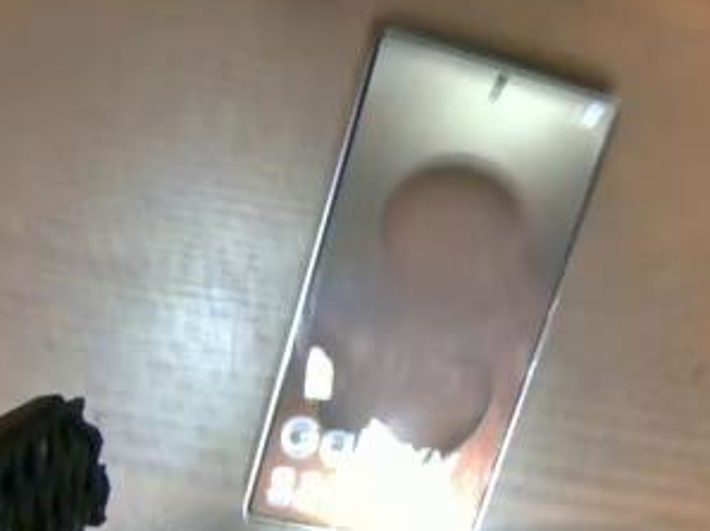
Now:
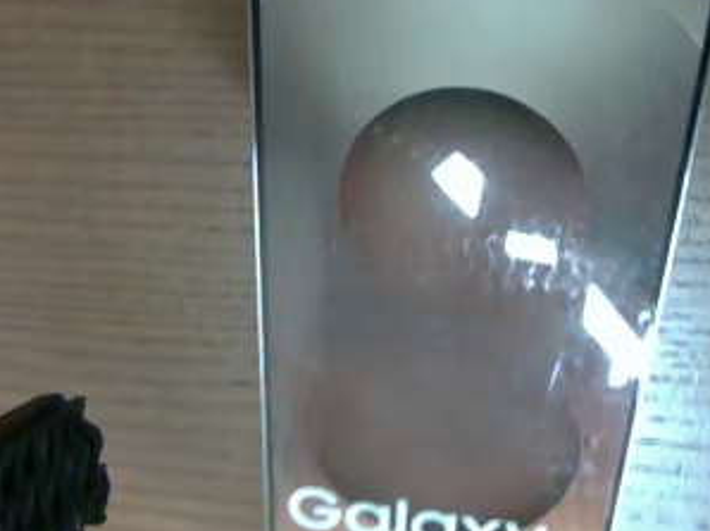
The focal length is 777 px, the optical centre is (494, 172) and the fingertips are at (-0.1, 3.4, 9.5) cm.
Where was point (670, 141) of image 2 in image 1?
[571, 211]
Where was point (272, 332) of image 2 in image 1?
[312, 300]
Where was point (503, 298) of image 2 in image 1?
[466, 295]
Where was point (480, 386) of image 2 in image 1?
[437, 349]
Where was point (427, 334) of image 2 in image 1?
[413, 311]
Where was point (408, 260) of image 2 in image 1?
[416, 263]
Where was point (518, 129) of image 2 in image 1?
[490, 194]
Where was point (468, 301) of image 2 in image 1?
[445, 295]
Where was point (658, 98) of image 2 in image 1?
[570, 185]
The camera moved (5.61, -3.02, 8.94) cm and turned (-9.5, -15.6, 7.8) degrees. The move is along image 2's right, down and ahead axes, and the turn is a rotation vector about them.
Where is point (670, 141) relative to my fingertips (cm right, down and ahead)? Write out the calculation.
Same point in image 1: (571, 211)
Lens distortion: small
Corrected for the turn = (571, 211) rotated by (9.5, 15.6, -7.8) degrees = (793, 53)
Parallax in x = 793 − 670 = 123 px
Pixels from centre = 793 − 494 = 299 px
Depth = (focal length × move right − pixels from centre × move ahead) / parallax = (777 × 5.61 − 299 × 8.94) / 123 = (4358.97 − 2673.06) / 123 = 1685.91 / 123 = 13.7 cm
Right of the camera = (x − centre x) × depth / focal length = (670 − 494) × 13.7 / 777 = 3.1 cm
Down from the camera = (y − centre y) × depth / focal length = (141 − 172) × 13.7 / 777 = -0.5 cm
From the fingertips = (right, down, depth) − fingertips = (3.1, -0.5, 13.7) − (-0.1, 3.4, 9.5) = (3.2, -3.9, 4.2) cm
Is that point where the fingertips would close? no
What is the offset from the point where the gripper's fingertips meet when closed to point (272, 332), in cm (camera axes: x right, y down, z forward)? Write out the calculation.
Same point in image 1: (312, 300)
Lens distortion: small
Corrected for the turn = (312, 300) rotated by (9.5, 15.6, -7.8) degrees = (537, 177)
Parallax in x = 537 − 272 = 265 px
Pixels from centre = 537 − 494 = 43 px
Depth = (focal length × move right − pixels from centre × move ahead) / parallax = (777 × 5.61 − 43 × 8.94) / 265 = (4358.97 − 384.42) / 265 = 3974.55 / 265 = 15.0 cm
Right of the camera = (x − centre x) × depth / focal length = (272 − 494) × 15.0 / 777 = -4.3 cm
Down from the camera = (y − centre y) × depth / focal length = (332 − 172) × 15.0 / 777 = 3.1 cm
From the fingertips = (right, down, depth) − fingertips = (-4.3, 3.1, 15.0) − (-0.1, 3.4, 9.5) = (-4.2, -0.3, 5.5) cm
Is that point where the fingertips would close? no
